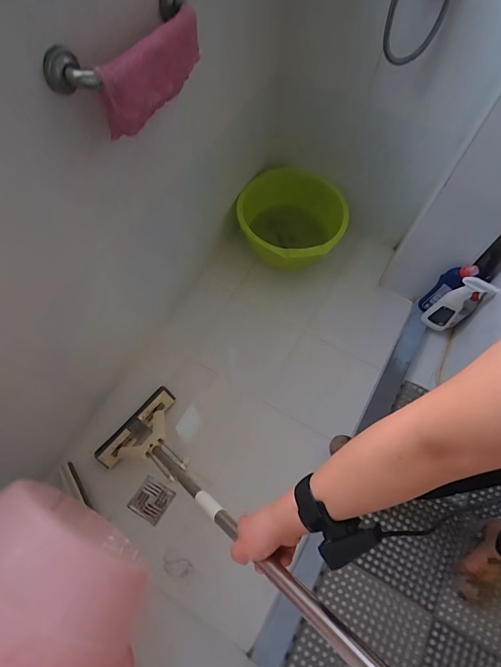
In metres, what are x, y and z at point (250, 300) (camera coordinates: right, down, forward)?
(0.000, -0.134, 1.448)

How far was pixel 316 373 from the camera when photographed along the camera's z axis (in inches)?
47.56

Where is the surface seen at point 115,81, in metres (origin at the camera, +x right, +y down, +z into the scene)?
(-0.212, -0.398, 0.566)

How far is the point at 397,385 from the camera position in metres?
1.243

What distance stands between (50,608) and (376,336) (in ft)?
4.794

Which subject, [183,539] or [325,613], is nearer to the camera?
[325,613]

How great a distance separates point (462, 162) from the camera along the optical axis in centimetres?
95.6

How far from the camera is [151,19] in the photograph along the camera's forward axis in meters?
0.713

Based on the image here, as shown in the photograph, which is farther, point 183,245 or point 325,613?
point 183,245

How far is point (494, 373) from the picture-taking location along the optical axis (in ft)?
0.886

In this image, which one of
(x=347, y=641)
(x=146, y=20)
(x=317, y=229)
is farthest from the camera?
(x=317, y=229)

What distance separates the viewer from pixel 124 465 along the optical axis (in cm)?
110.4

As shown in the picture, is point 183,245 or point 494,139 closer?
point 494,139

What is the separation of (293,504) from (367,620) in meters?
0.842

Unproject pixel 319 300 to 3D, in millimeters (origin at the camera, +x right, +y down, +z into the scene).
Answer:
(294, -141, 1524)

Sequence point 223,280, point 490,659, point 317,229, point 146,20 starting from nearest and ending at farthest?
point 146,20
point 490,659
point 223,280
point 317,229

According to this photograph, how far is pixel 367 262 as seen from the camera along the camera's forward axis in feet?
5.100

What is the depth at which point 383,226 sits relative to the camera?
1.463 metres

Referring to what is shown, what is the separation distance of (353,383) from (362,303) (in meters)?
0.452

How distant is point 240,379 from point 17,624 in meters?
0.969

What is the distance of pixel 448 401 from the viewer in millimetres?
295

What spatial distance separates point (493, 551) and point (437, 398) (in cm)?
97.1

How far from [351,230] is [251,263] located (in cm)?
42.7
